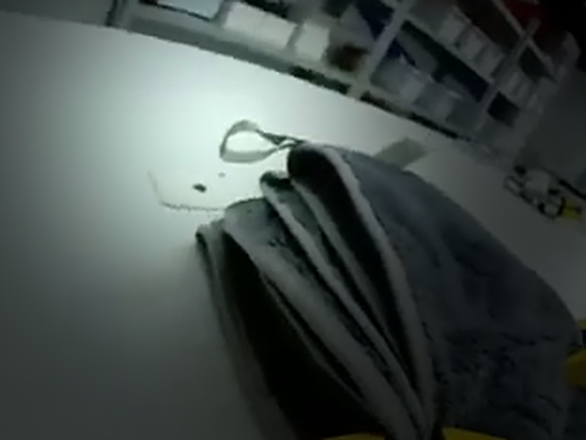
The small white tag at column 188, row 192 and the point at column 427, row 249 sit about 17.8 cm from each other.
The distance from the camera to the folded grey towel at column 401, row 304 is 11.8 cm.
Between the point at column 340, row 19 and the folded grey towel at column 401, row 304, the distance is 318.9 cm.
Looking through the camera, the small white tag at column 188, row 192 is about 27.5 cm away.
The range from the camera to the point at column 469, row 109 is 370.6 cm.
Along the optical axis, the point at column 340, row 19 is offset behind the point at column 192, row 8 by 92.7 cm.
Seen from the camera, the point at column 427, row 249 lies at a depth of 15.6 cm.
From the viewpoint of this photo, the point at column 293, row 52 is 245.6 cm away.
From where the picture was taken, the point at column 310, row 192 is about 15.0 cm away.
